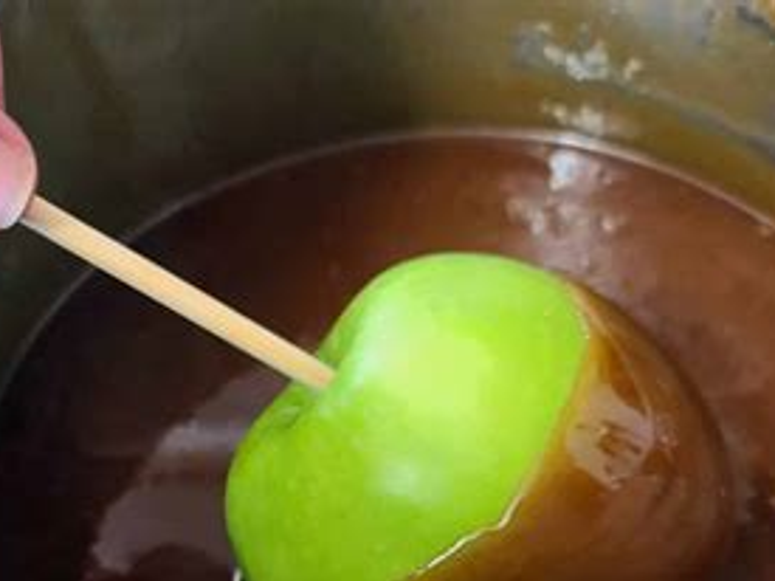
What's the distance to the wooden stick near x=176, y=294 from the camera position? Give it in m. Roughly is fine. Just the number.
0.39
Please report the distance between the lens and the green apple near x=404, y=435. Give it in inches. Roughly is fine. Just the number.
15
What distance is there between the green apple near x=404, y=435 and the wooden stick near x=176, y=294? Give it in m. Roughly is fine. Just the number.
0.04
